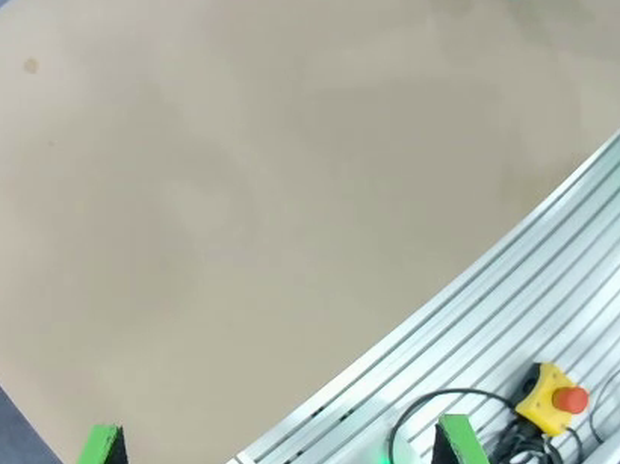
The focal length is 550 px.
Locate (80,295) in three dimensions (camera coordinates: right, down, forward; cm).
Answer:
(-24.8, 6.6, 55.7)

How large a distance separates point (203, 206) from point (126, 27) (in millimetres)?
230

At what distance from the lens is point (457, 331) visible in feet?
2.408

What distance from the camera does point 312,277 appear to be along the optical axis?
58.1 cm

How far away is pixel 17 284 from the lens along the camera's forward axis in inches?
21.67

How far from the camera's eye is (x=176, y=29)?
1.914 feet

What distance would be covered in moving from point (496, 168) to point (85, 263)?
47.2cm

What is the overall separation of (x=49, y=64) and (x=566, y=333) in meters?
0.785

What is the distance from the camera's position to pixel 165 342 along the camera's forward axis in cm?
56.3

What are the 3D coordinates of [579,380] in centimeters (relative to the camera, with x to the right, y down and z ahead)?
(41.6, 21.7, 74.9)

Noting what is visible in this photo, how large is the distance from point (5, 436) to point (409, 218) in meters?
1.384

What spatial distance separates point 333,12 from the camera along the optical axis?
0.601m

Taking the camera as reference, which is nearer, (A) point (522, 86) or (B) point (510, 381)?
(A) point (522, 86)

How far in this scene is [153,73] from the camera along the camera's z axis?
0.578m

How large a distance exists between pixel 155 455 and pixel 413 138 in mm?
455

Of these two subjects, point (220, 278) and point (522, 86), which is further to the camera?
point (522, 86)

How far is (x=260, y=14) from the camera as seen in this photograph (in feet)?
1.946

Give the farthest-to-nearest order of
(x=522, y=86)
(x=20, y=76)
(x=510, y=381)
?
(x=510, y=381)
(x=522, y=86)
(x=20, y=76)

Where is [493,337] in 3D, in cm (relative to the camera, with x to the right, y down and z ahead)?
(26.2, 14.5, 73.9)

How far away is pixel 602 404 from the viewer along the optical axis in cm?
75.1

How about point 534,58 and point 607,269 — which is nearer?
point 534,58

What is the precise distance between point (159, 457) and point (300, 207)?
31.5 cm

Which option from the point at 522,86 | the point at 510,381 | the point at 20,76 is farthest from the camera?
the point at 510,381
